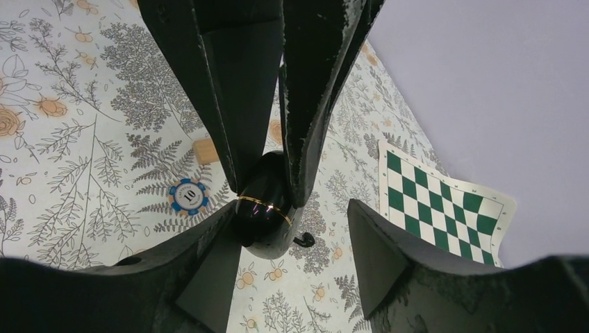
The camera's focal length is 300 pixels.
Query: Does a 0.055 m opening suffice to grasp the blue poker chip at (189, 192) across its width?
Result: Yes
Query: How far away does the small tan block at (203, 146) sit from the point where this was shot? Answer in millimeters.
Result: 331 mm
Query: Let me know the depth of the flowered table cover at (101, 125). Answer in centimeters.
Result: 29.3 cm
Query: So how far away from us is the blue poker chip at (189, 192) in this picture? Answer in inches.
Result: 12.3 in
